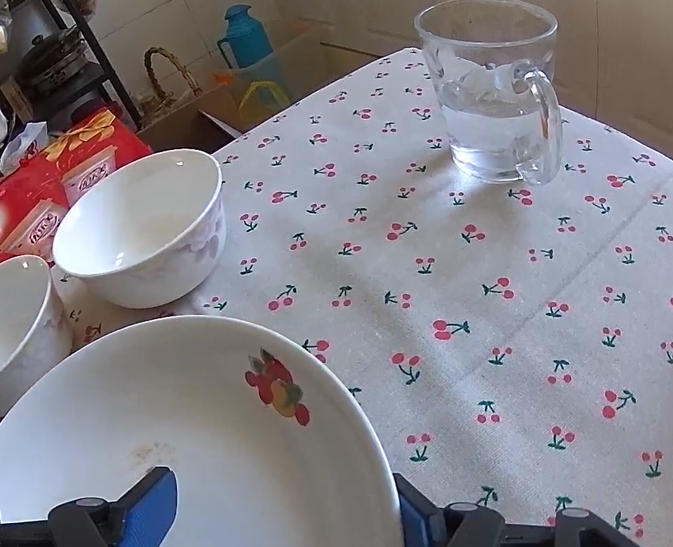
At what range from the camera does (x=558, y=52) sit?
0.981 metres

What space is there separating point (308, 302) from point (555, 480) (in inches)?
6.06

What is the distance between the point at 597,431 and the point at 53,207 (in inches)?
20.98

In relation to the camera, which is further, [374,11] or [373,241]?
[374,11]

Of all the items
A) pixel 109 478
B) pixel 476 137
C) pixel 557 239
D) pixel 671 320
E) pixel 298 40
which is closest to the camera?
pixel 109 478

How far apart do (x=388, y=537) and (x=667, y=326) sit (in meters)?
0.192

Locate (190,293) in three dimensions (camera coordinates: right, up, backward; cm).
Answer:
(-8.7, -1.1, -29.8)

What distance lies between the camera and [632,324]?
0.718 ft

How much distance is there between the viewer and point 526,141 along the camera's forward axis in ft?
0.905

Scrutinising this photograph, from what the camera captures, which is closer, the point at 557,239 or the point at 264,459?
the point at 264,459

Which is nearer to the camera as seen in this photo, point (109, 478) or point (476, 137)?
point (109, 478)

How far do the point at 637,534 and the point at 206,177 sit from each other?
0.287 metres

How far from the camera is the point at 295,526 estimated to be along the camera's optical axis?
128mm

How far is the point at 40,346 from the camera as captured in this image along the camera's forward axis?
244 mm

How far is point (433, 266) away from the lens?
27.0 centimetres

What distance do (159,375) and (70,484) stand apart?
56 millimetres

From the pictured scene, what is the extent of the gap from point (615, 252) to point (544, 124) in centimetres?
7.8

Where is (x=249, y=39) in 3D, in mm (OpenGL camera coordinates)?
(-252, 757, -1490)

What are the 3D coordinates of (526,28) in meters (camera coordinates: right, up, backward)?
(0.113, 0.147, -0.260)

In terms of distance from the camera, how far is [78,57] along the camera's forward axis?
1.241 metres

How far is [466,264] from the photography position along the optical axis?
0.265 metres

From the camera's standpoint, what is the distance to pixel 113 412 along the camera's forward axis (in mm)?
162

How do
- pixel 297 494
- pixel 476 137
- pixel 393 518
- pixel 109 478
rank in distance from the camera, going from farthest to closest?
pixel 476 137 > pixel 109 478 > pixel 297 494 > pixel 393 518
